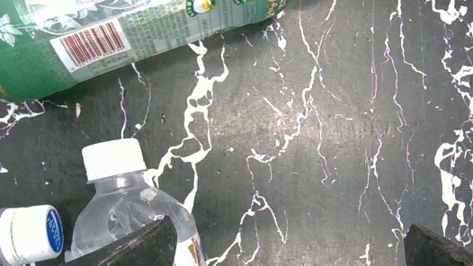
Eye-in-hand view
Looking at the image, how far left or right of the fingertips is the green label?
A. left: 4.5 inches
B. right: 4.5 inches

A

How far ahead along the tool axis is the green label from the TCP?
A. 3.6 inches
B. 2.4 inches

A

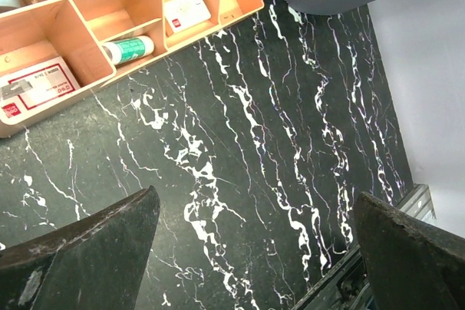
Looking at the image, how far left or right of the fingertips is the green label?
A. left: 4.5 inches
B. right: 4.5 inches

A

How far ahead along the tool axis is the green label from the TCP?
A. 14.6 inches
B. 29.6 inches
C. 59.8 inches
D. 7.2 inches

D

